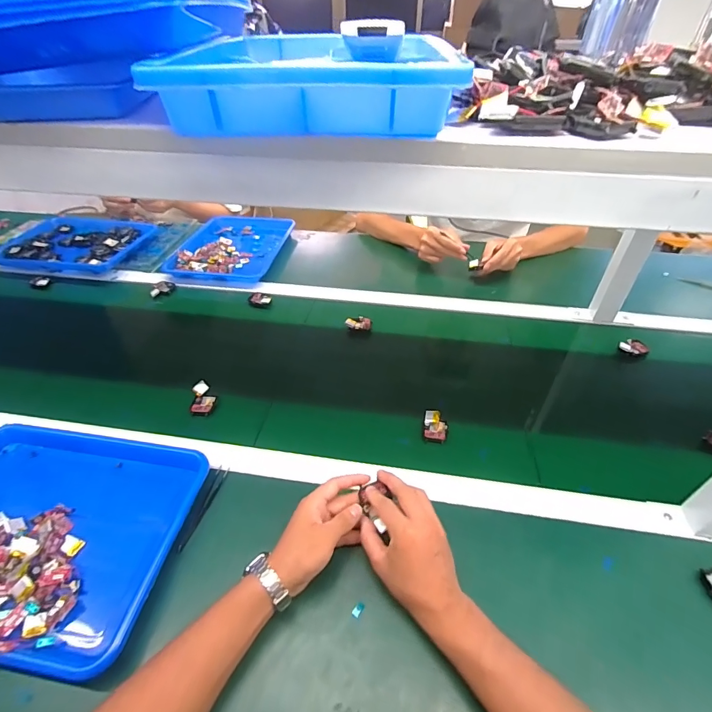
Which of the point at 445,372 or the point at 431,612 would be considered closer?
the point at 431,612

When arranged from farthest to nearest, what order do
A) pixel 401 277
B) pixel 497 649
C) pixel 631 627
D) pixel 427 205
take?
pixel 401 277, pixel 631 627, pixel 497 649, pixel 427 205

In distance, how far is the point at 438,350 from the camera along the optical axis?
1345 millimetres

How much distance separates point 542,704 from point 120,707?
341 mm

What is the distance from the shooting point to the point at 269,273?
98.0 centimetres

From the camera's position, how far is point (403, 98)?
263 millimetres

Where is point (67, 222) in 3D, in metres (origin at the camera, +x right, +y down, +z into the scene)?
(-0.772, -0.358, 1.068)

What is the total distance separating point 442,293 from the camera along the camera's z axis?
0.940 metres

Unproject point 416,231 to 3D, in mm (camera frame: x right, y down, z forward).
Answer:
(143, -293, 939)

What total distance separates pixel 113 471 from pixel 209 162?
16.89 inches

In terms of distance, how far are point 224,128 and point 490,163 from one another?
191 mm

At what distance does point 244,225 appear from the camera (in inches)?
43.21

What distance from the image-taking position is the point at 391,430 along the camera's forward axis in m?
0.583

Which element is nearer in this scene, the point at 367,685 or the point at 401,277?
the point at 367,685

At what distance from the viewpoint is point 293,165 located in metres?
0.298

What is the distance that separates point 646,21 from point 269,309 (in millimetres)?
682

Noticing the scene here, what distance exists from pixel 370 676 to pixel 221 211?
3.982 ft

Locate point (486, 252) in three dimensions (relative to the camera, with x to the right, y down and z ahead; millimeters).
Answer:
(289, -231, 886)

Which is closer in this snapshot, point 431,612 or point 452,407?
point 431,612

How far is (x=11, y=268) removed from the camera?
937mm

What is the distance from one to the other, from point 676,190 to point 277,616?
0.516 metres

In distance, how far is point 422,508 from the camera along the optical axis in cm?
42.5

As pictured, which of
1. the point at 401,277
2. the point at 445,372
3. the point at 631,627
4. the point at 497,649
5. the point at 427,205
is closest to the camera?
the point at 427,205
